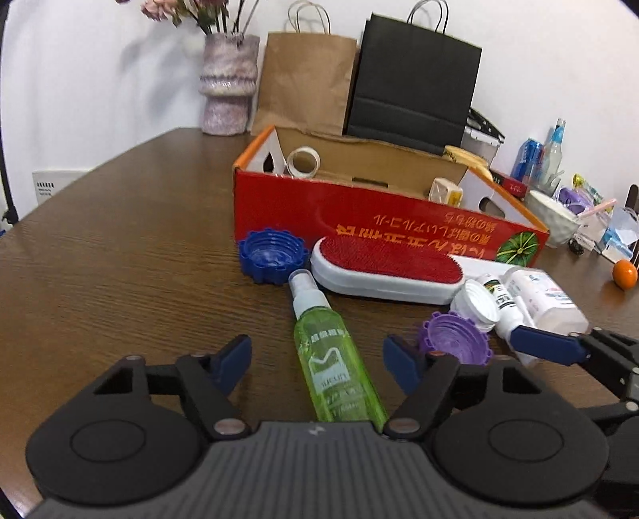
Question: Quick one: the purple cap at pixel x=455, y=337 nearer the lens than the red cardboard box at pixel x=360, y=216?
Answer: Yes.

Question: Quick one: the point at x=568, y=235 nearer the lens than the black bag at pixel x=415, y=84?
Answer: Yes.

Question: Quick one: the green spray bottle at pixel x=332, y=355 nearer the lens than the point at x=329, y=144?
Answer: Yes.

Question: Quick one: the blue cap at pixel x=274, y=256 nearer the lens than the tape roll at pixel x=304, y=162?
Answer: Yes.

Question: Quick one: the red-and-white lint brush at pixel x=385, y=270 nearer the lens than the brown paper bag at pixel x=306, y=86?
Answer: Yes.

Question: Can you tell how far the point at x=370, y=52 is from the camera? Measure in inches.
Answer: 19.2 inches.

